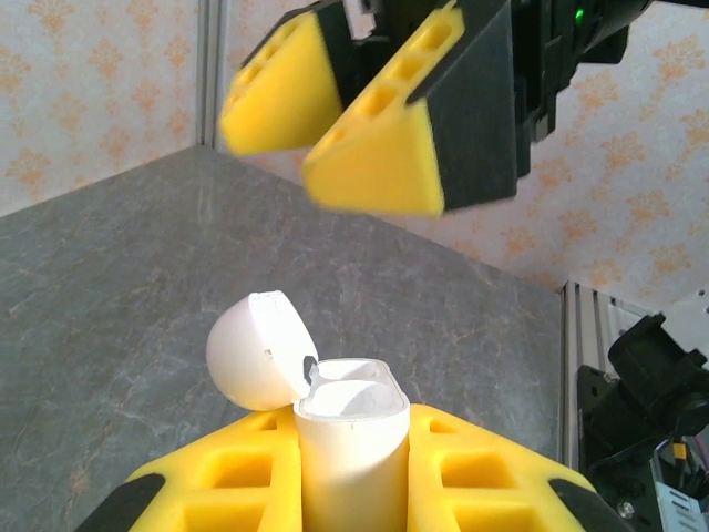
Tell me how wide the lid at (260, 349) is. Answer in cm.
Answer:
~2.0 centimeters
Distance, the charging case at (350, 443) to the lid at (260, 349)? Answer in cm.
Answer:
~2.1 centimeters
